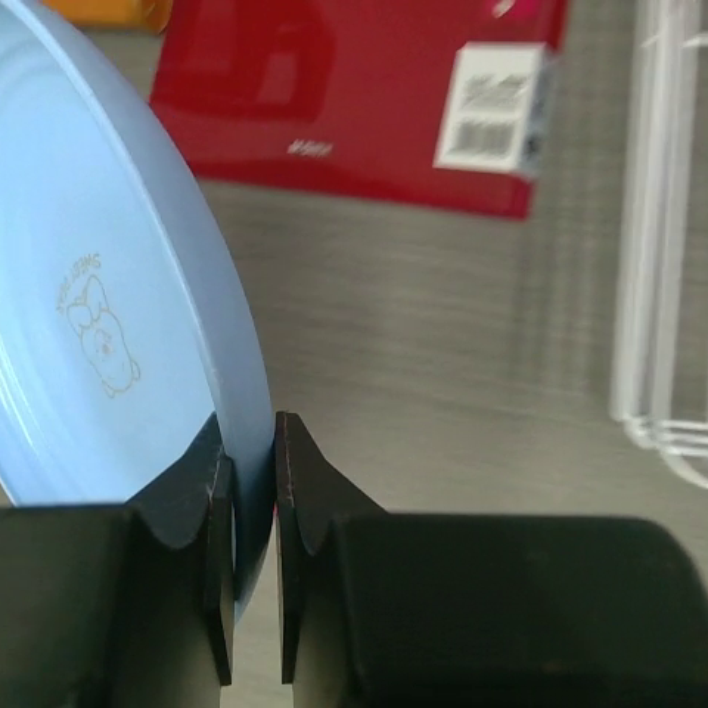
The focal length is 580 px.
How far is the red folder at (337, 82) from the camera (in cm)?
35.5
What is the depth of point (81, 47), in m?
0.107
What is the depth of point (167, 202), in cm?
10.0
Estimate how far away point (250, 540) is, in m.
0.114
